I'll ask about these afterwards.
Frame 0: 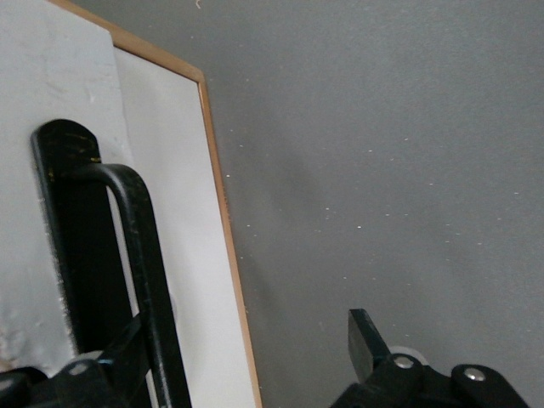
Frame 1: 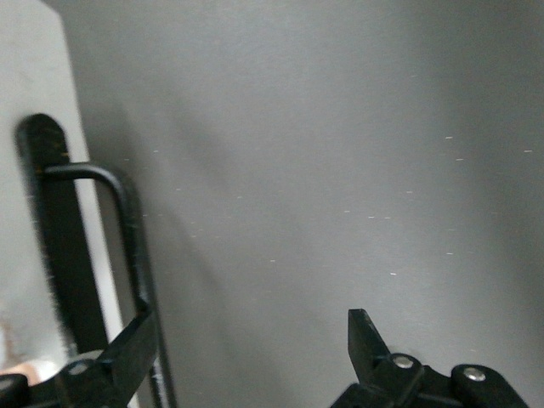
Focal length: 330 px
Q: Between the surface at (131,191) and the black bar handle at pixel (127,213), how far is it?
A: 1.1 centimeters.
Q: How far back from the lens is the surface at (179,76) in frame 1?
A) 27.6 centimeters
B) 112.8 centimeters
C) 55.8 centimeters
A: A) 27.6 centimeters
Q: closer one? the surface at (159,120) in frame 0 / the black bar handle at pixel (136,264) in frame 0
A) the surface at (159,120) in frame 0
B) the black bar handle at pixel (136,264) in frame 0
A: B) the black bar handle at pixel (136,264) in frame 0
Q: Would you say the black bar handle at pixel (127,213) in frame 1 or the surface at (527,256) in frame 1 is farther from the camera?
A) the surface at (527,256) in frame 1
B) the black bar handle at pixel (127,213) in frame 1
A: A) the surface at (527,256) in frame 1
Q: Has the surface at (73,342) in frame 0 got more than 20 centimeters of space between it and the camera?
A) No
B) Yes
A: A) No
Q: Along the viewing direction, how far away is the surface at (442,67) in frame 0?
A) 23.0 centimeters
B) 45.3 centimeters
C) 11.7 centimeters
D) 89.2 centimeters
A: A) 23.0 centimeters
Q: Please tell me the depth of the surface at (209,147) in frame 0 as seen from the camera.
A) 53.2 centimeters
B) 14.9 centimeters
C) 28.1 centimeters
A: C) 28.1 centimeters
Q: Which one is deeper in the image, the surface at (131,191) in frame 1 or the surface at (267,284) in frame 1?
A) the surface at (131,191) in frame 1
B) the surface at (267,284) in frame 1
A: B) the surface at (267,284) in frame 1
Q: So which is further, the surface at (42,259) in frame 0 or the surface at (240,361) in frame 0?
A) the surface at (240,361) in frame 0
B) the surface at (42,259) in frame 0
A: A) the surface at (240,361) in frame 0
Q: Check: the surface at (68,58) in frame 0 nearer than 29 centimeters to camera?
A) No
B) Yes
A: B) Yes
